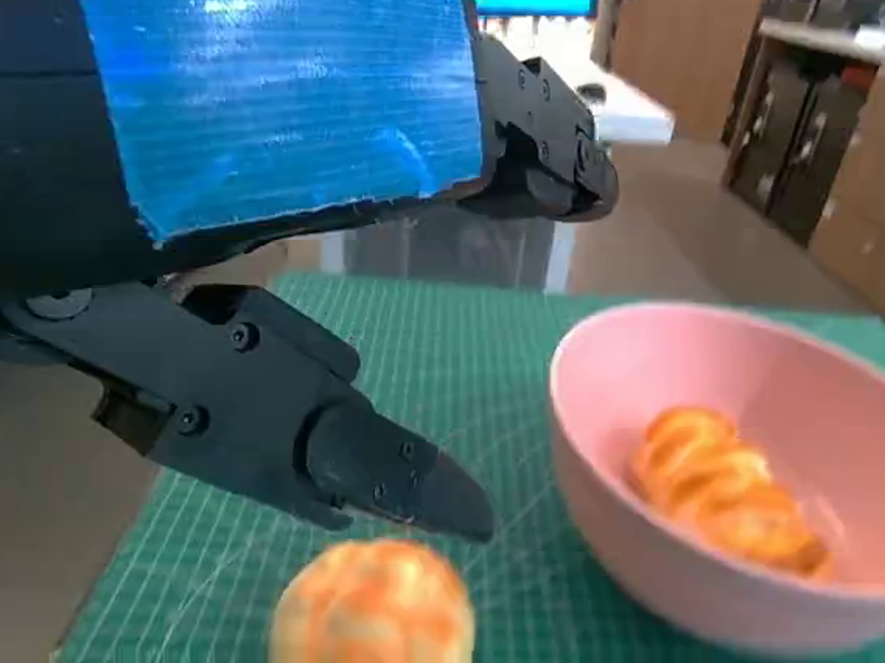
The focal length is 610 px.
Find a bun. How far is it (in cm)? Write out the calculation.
Position in the image: (374, 604)
Opposite edges: (279, 600), (470, 600)
Apparent span = 470 - 279 = 191 px
Real span ≈ 7.2 cm
Distance from the camera = focal length * real span / apparent span = 610 * 7.2 / 191 = 23.0 cm
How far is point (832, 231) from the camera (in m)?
2.346
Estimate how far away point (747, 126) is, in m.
3.010
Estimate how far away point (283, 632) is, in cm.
21.7
